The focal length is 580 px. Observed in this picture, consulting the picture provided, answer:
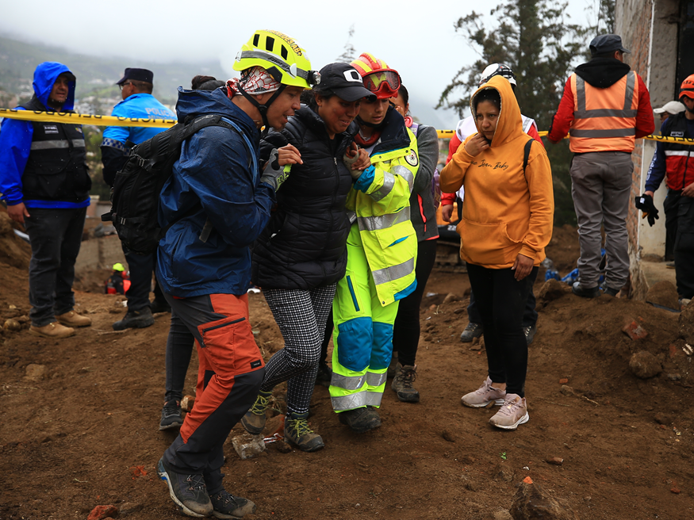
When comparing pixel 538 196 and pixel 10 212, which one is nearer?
pixel 538 196

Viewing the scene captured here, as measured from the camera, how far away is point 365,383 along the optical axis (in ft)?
11.3

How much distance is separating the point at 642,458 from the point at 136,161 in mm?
3264

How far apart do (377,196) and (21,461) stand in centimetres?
253

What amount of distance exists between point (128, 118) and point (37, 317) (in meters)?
2.06

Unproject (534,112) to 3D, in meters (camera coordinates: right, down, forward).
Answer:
(5.01, -3.94, 15.59)

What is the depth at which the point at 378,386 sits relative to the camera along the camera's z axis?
3.49 m

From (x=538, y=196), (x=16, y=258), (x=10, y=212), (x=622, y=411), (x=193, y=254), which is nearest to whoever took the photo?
(x=193, y=254)

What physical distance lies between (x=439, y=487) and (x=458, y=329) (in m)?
3.17

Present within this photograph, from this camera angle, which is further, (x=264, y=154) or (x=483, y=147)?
(x=483, y=147)

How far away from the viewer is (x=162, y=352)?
5.00 metres

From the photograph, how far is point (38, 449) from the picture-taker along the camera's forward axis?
3444 mm

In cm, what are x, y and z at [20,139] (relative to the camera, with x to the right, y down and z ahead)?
(-286, -106, 501)

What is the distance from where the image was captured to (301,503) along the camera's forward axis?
2.84 meters

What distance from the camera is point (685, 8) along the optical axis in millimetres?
7109

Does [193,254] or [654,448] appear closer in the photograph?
[193,254]

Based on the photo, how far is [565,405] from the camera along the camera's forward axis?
13.9 feet

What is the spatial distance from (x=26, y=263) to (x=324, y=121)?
7.17 metres

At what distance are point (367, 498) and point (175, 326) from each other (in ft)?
4.78

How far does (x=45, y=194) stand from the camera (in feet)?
16.9

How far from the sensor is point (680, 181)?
556cm

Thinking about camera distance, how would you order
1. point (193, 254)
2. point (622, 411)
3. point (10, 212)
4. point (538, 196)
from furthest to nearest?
point (10, 212), point (622, 411), point (538, 196), point (193, 254)

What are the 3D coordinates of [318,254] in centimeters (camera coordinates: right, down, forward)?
(-16, -3, 313)
